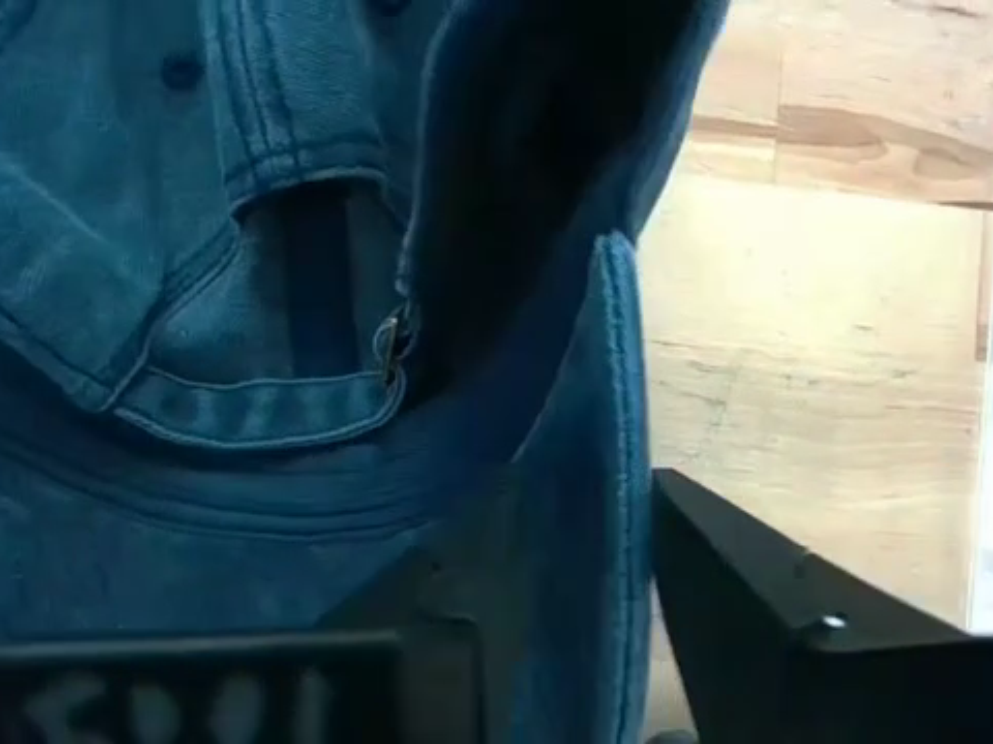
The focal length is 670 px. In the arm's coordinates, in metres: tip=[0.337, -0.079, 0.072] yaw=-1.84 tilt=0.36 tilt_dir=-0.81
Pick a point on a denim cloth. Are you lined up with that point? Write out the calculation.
Denim cloth: at (166, 445)
Where the gripper would land: (595, 494)
Error right in the image ~ -0.084 m
Error up in the image ~ 0.003 m
Image right, in the arm's axes = (cos(yaw), sin(yaw)) = (cos(-1.84), sin(-1.84)) = (-0.266, -0.964)
Image up, in the arm's axes = (-sin(yaw), cos(yaw)) = (0.964, -0.266)
Move = error right * image right + error up * image up = -0.084 * (-0.266, -0.964) + 0.003 * (0.964, -0.266) = (0.025, 0.080) m
Target = tip + move = (0.337, -0.079) + (0.025, 0.080) = (0.362, 0.001) m
Distance to move = sqrt(0.025**2 + 0.080**2) = 0.084 m
Lined up (within 0.02 m)? 0.084 >= 0.02, so no
